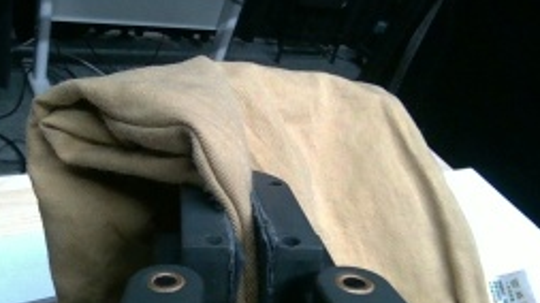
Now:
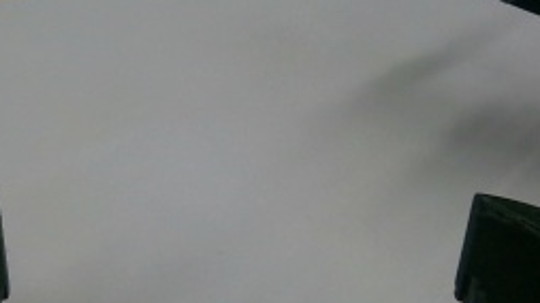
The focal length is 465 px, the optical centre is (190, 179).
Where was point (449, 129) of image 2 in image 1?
out of view
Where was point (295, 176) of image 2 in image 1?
out of view
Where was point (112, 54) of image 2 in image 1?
hidden
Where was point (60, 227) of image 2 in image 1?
out of view
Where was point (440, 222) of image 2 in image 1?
out of view
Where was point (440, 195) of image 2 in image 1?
out of view
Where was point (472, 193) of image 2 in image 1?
out of view
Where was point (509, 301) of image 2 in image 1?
on the gripper
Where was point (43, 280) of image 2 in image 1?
out of view
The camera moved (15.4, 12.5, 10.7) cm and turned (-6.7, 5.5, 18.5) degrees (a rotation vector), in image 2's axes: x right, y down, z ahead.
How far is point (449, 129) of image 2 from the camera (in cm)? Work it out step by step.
Same point in image 1: out of view, so can't triangulate
Depth ≈ 34.5 cm
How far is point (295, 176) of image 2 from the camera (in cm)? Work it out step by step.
Same point in image 1: out of view, so can't triangulate
Depth ≈ 29.2 cm
